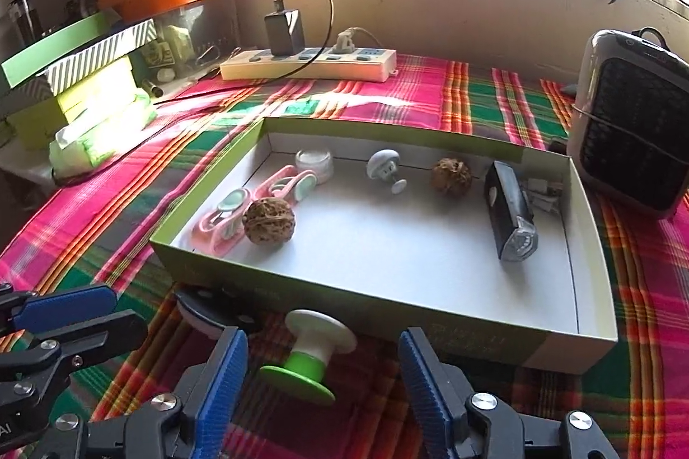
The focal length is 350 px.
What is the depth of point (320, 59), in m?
0.40
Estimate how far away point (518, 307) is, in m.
0.16
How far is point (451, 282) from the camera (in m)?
0.18
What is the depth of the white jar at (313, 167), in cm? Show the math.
Actual size ≈ 2.6 cm
Opposite edges: (296, 167), (333, 167)
Apparent size = 333 − 296 = 37 px
Depth = focal length × actual size / apparent size = 350 × 2.6 / 37 = 24.6 cm
